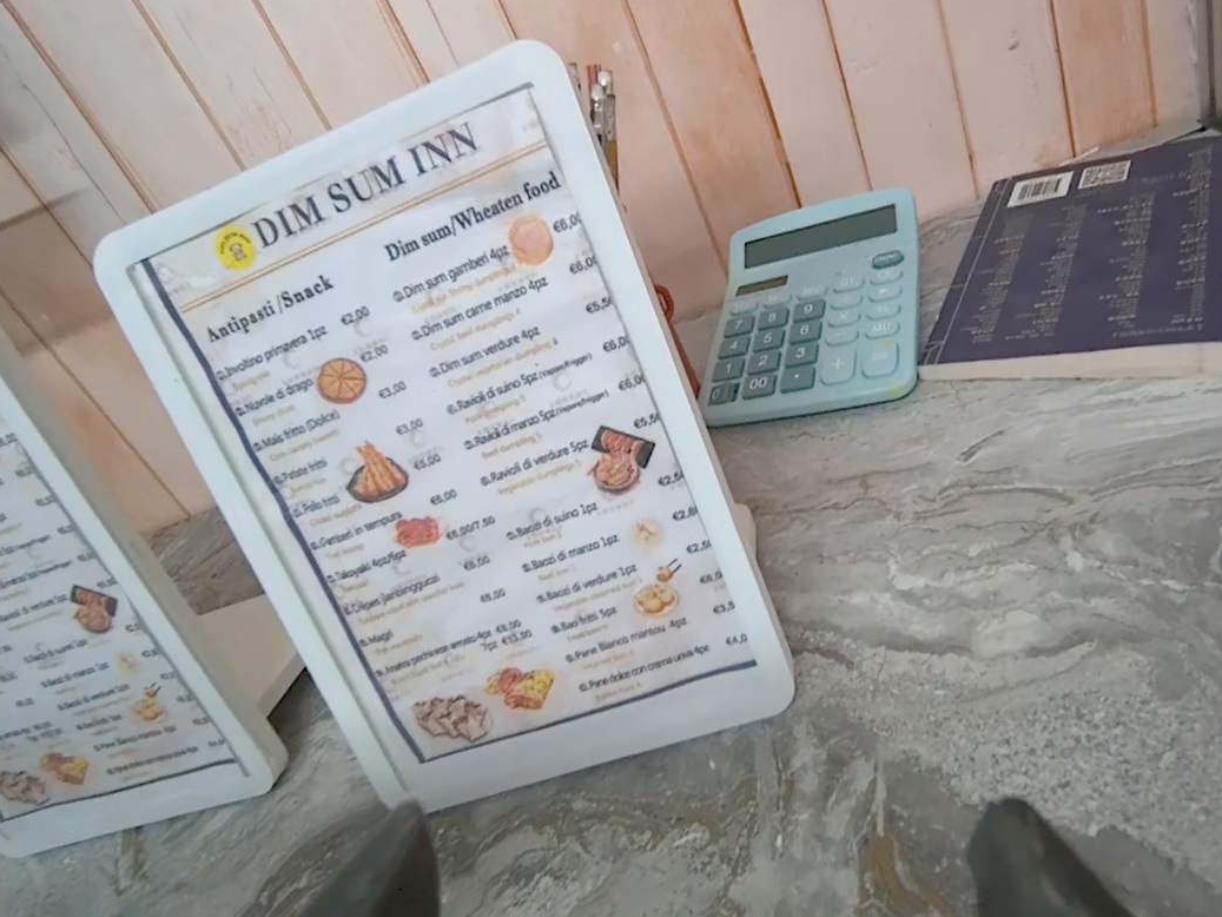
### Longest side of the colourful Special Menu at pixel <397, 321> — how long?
0.198 m

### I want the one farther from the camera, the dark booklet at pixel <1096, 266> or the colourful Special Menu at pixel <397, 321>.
the dark booklet

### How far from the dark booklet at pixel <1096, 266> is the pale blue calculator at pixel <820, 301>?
0.144 m

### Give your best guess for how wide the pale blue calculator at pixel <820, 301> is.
0.118 m

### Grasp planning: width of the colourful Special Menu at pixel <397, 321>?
0.138 m

